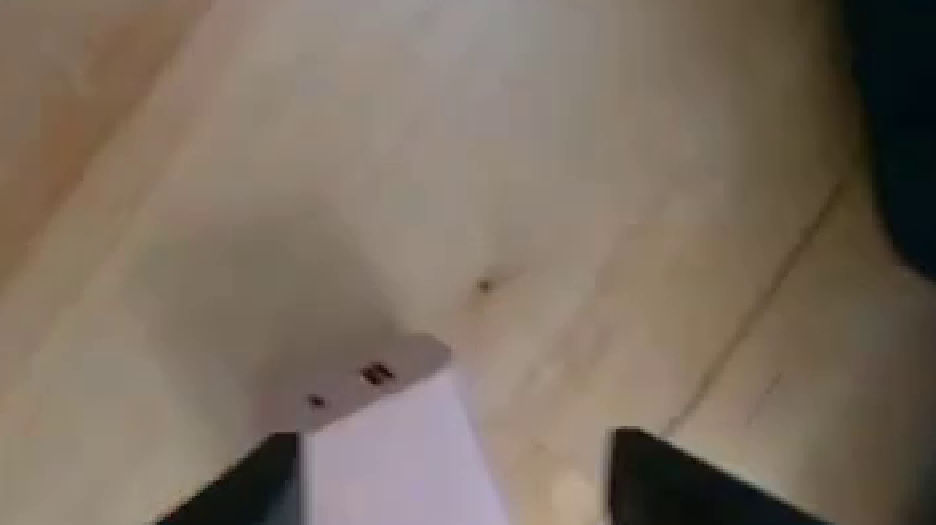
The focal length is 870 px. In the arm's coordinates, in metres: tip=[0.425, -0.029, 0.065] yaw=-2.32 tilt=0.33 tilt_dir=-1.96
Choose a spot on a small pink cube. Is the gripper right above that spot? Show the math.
Small pink cube: pixel (396, 481)
Going straight down, the gripper lands at: (321, 326)
Error right in the image ≈ 0.008 m
Error up in the image ≈ -0.024 m
Image right, in the arm's axes = (cos(yaw), sin(yaw)) = (cos(-2.32), sin(-2.32)) = (-0.681, -0.732)
Image up, in the arm's axes = (-sin(yaw), cos(yaw)) = (0.732, -0.681)
Move = error right × image right + error up × image up = 0.008 × (-0.681, -0.732) + (-0.024) × (0.732, -0.681) = (-0.023, 0.010) m
Target = tip + move = (0.425, -0.029) + (-0.023, 0.010) = (0.402, -0.019) m
Distance to move = √((-0.023)² + 0.010²) = 0.025 m
Lined up (within 0.02 m)? 0.025 ≥ 0.02, so no
